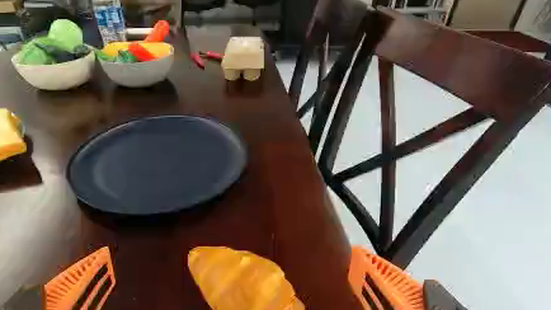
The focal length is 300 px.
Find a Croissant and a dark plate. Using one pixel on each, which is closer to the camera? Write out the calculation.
Croissant: pixel (246, 290), depth: about 24.2 cm
Dark plate: pixel (159, 164), depth: about 44.3 cm
Depths: 24.2 < 44.3
Answer: Croissant
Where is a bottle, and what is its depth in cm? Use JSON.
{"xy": [108, 12], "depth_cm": 68.3}
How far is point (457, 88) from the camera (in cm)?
45.6
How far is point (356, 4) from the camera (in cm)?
65.3
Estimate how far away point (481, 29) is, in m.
3.67
